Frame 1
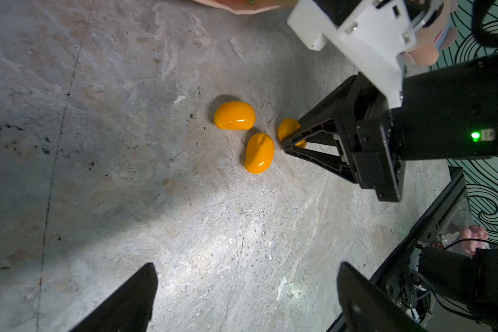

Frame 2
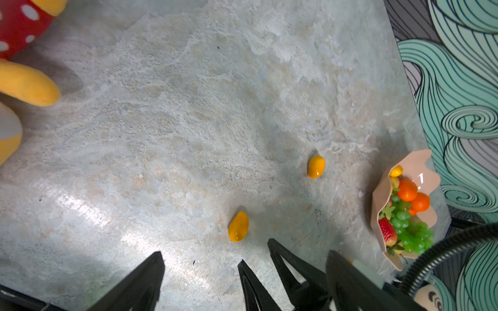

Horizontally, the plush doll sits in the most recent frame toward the left.
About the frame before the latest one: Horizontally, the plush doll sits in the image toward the right.
